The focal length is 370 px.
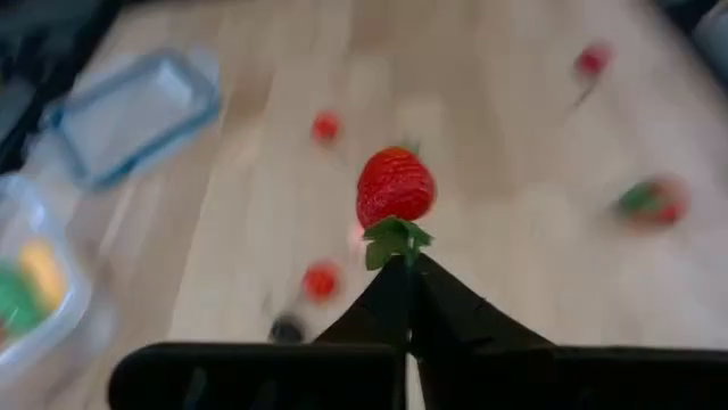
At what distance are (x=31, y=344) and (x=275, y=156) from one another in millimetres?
227

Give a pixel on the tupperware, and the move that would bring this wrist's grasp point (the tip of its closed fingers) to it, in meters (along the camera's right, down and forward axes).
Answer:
(32, 297), offset (-0.271, 0.050, 0.175)

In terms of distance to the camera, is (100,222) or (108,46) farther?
(108,46)

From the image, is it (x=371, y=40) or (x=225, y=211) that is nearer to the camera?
(x=225, y=211)

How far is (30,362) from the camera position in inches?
8.82

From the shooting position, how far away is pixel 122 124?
42.6cm

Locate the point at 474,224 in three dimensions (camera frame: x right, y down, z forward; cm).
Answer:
(8.5, 1.2, 29.1)

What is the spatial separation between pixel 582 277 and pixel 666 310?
5.0cm

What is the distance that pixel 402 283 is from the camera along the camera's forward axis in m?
0.085

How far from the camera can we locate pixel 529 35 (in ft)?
1.345

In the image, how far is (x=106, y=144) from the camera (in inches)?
16.19

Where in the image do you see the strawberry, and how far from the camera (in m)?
(396, 187), 0.110 m

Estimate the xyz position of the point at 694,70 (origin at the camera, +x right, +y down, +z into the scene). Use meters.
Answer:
(0.310, -0.132, 0.345)

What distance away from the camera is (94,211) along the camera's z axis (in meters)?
0.363

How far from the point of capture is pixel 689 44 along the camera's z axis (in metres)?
0.359

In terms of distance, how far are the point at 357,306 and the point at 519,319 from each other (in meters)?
0.210

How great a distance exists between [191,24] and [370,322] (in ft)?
2.028

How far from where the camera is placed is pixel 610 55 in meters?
0.373

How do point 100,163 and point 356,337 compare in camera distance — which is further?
point 100,163
